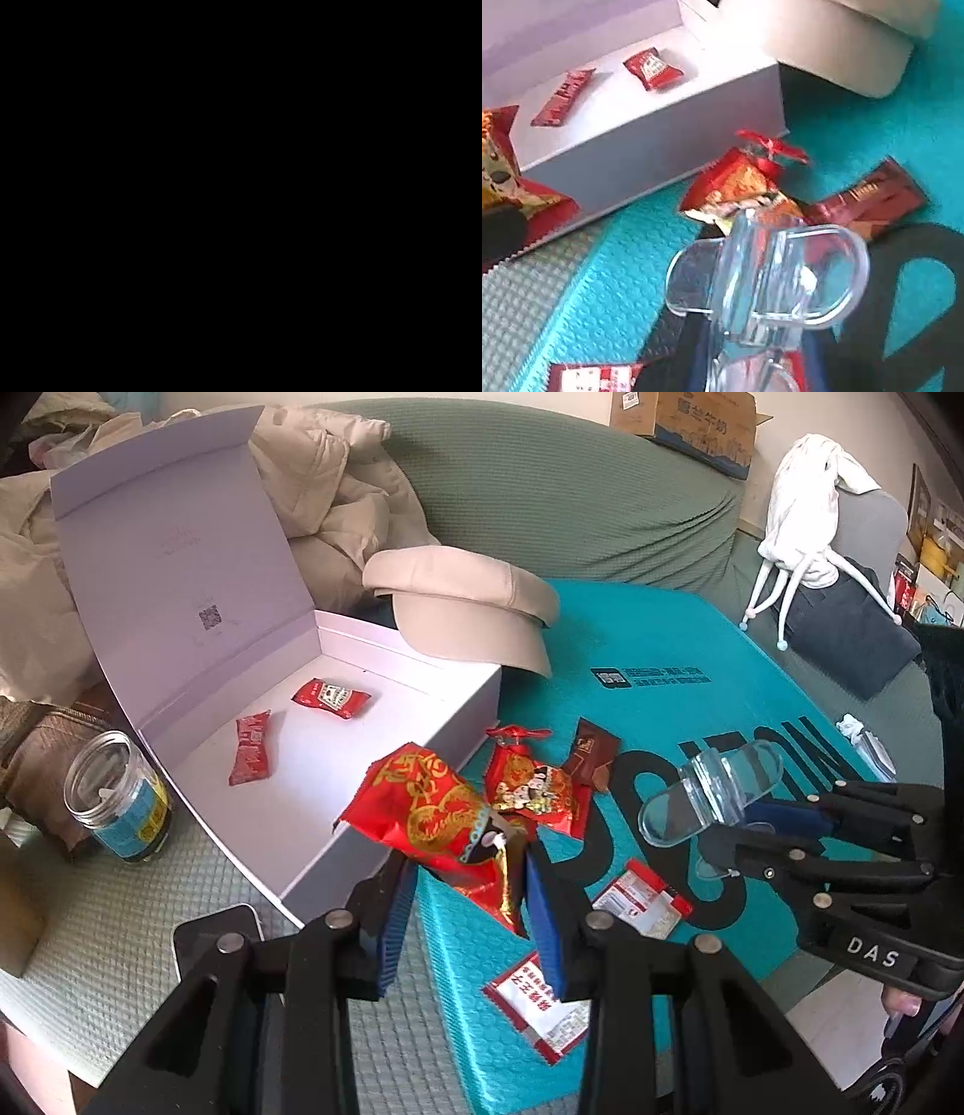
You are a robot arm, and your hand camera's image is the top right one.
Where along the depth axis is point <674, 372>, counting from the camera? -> 8.9 cm.
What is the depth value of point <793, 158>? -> 29.1 cm.
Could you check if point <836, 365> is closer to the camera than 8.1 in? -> Yep.
